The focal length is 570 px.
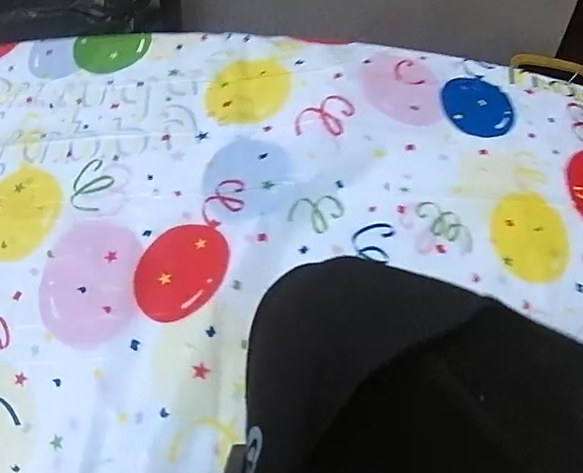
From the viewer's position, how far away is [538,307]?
0.207m

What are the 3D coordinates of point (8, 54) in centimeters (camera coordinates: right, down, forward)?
(-16.1, -11.1, 28.9)

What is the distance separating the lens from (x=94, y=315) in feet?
0.653

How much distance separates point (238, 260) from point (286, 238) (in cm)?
2.1

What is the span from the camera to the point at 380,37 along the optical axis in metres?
1.069

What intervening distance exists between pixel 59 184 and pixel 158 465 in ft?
0.430

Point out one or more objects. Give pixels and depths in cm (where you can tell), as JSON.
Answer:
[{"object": "black cap", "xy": [440, 385]}, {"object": "balloon-printed cloth", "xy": [105, 294], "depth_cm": 20.4}, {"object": "counter", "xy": [364, 172], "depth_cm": 23.9}]

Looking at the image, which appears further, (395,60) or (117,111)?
(395,60)

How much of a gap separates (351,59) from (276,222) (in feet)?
0.358

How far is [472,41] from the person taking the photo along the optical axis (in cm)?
106.7

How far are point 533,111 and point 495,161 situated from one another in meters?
0.048

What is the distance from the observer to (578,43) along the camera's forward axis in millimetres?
1623

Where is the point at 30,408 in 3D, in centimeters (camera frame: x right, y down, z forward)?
(-9.2, 5.8, 17.8)

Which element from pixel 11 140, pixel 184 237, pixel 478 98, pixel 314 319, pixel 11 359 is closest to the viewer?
pixel 314 319

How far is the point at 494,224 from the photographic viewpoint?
0.746ft

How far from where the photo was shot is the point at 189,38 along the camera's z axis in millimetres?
291

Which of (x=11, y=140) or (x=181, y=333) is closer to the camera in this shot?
(x=181, y=333)

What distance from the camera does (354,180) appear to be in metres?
0.236
